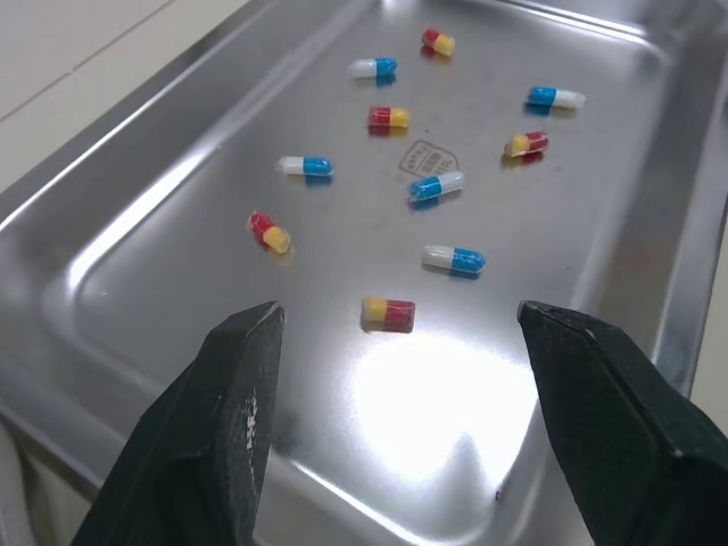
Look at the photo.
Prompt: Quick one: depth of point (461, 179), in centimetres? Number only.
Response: 17.2

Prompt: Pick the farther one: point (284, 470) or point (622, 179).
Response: point (622, 179)

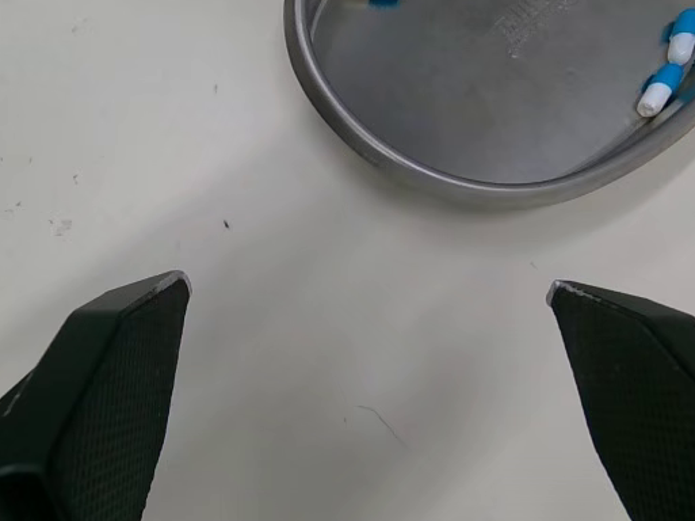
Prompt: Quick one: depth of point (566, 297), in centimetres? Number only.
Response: 9.8

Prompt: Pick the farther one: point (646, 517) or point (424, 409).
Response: point (424, 409)

